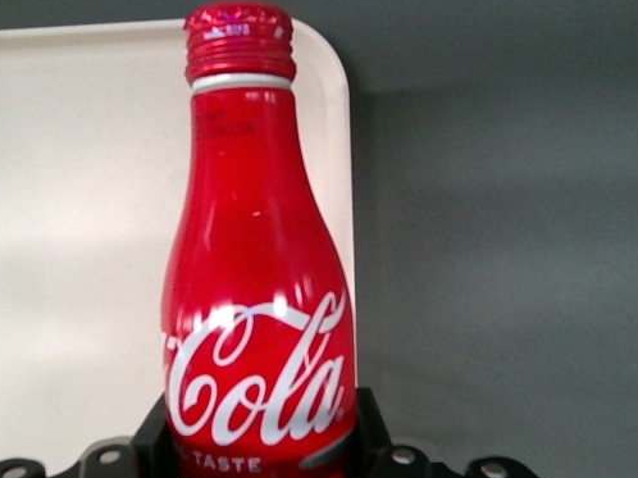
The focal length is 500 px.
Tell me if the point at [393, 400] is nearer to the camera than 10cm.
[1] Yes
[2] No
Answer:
2
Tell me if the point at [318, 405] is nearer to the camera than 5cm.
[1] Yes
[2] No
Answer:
2
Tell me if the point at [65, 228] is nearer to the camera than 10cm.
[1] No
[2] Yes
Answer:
1
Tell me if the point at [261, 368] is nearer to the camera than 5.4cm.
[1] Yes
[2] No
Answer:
2
